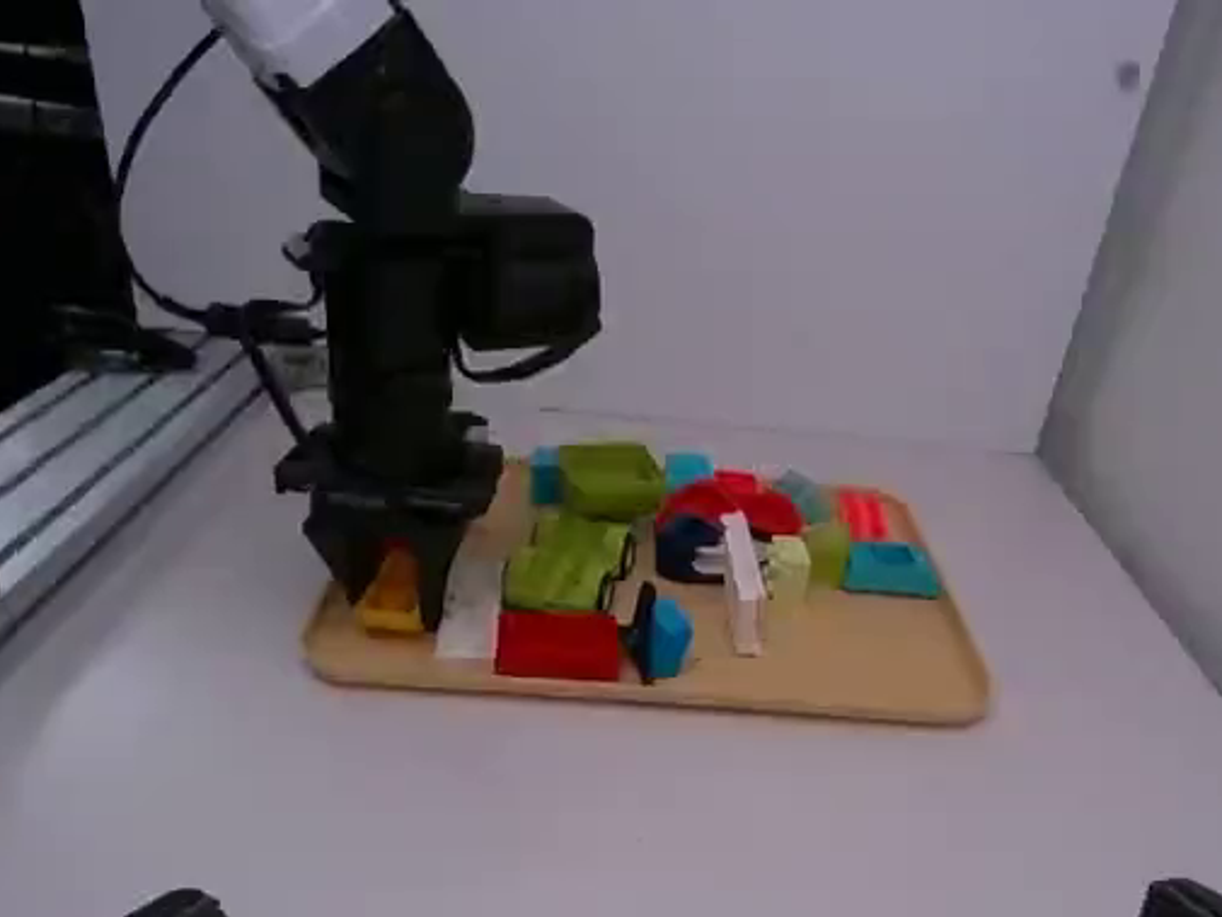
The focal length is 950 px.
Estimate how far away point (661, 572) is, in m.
0.601
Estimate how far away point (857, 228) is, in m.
0.750
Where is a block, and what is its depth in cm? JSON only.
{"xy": [894, 569], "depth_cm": 60.9}
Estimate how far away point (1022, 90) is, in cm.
69.8
